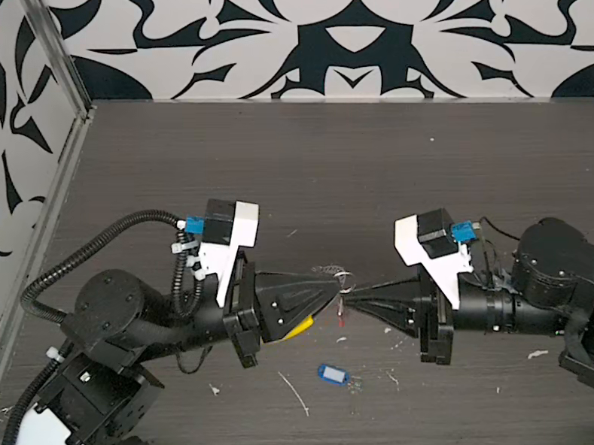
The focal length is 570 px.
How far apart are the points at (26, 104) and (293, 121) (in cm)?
51.7
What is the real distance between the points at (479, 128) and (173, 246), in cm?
87.5
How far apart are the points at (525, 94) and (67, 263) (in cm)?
108.5
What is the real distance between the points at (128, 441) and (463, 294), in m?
0.45
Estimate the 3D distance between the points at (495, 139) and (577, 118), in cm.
18.7
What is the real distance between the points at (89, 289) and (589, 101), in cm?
112.7
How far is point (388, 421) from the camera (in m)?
0.83
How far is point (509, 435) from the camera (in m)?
0.81
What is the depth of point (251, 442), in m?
0.81
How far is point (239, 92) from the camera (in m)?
1.25
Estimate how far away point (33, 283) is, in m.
0.40
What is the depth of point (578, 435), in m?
0.82
